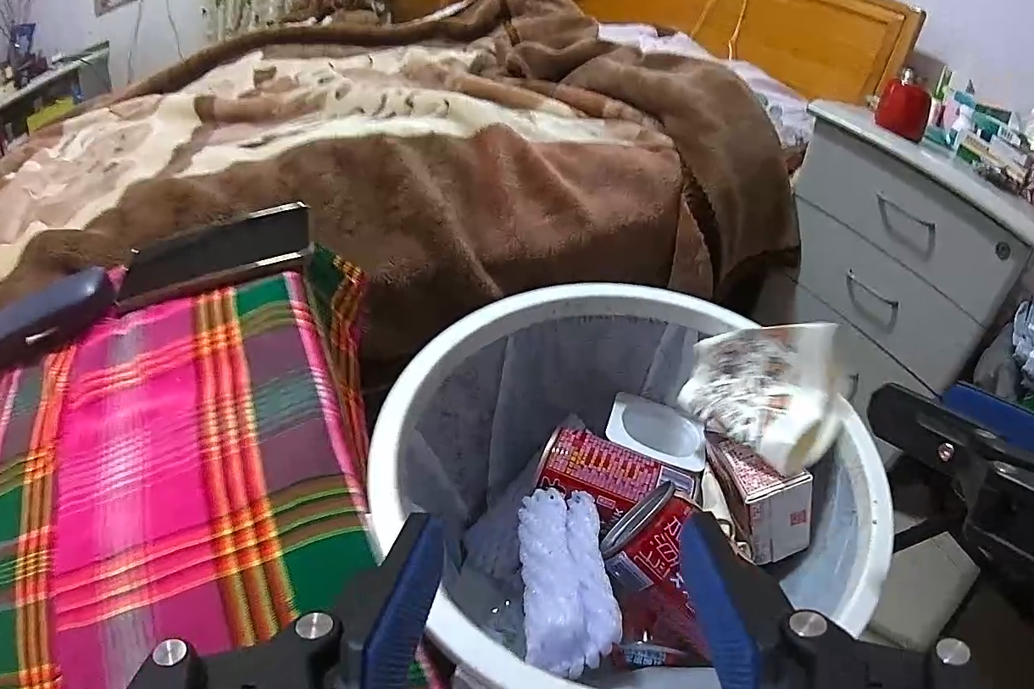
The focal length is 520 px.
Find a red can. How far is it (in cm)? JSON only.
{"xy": [615, 476], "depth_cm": 26.6}
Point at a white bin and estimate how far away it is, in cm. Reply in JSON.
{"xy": [536, 358], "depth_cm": 30.2}
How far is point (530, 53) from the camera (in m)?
0.883
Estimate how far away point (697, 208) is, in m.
0.668
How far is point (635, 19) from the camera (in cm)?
128.3
